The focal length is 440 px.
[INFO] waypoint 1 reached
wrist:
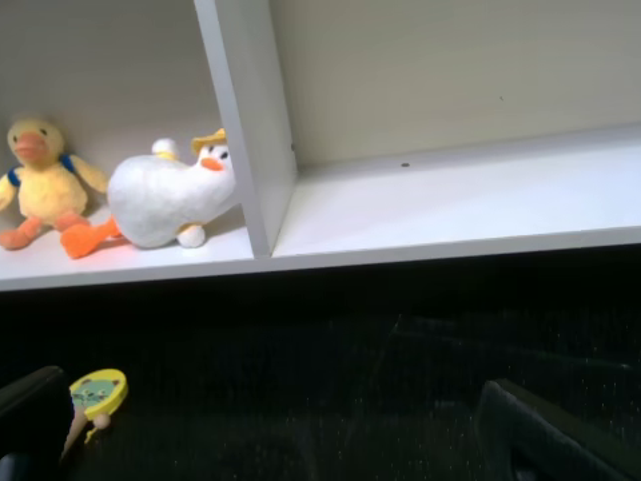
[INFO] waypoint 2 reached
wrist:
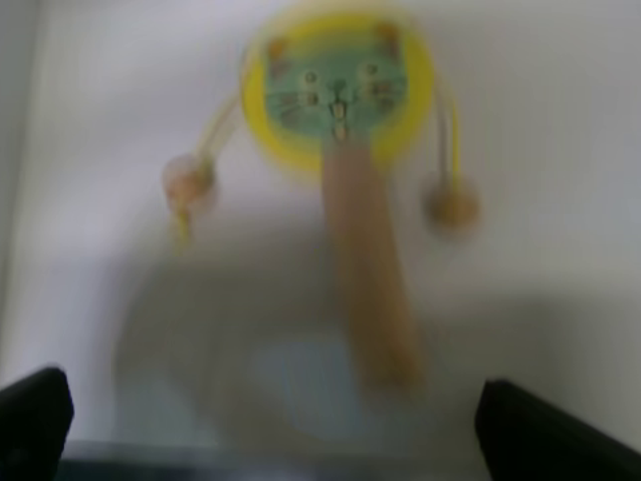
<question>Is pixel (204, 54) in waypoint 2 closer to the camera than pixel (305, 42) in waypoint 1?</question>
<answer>Yes</answer>
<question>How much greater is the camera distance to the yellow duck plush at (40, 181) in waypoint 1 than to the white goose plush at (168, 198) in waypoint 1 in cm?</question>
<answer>8cm</answer>
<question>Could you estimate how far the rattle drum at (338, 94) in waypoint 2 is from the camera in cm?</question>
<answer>12cm</answer>
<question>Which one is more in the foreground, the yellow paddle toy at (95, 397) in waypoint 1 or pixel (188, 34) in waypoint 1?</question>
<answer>The yellow paddle toy at (95, 397) in waypoint 1</answer>
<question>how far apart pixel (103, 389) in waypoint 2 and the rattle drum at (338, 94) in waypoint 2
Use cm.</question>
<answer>10cm</answer>
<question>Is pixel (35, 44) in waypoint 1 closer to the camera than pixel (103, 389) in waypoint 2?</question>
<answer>No</answer>
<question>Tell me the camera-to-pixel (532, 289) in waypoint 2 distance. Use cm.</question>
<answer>12cm</answer>
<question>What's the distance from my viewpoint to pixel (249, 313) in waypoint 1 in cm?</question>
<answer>41cm</answer>
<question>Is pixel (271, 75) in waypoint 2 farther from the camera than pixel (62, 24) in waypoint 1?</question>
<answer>No</answer>
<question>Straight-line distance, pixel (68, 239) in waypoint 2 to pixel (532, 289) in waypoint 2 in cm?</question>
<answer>13cm</answer>
